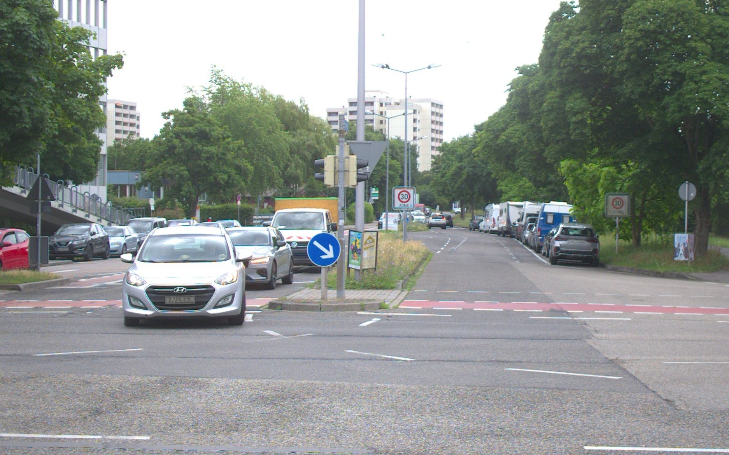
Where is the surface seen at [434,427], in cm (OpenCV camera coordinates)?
(49, 139, 935)

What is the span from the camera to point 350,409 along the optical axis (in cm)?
1014

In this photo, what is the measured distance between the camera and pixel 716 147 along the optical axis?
154 ft

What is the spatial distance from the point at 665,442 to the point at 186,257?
12508 millimetres

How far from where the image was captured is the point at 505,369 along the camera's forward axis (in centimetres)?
1330

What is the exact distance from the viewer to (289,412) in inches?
398

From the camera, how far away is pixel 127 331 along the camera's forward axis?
18.2m

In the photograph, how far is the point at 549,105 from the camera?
157ft

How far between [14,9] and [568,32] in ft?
72.1

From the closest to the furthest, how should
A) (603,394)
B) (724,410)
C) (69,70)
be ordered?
1. (724,410)
2. (603,394)
3. (69,70)

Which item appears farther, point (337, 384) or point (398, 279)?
point (398, 279)

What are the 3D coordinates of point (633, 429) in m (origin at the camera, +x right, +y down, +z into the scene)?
(1.85, 1.38, 9.18)

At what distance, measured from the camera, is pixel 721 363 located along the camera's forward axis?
1408 cm

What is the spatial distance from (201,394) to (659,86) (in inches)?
1365

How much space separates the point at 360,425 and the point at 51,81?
22716 mm

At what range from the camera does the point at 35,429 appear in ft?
29.5

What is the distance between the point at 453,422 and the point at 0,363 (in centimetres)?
610

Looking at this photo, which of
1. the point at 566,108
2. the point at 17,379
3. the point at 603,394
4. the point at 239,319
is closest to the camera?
the point at 603,394

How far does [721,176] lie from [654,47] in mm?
4748

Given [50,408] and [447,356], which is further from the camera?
[447,356]

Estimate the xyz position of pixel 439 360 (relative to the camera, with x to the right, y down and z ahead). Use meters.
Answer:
(0.80, 1.41, 14.21)

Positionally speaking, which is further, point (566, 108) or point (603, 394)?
point (566, 108)

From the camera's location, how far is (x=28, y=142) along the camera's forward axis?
31.0 metres
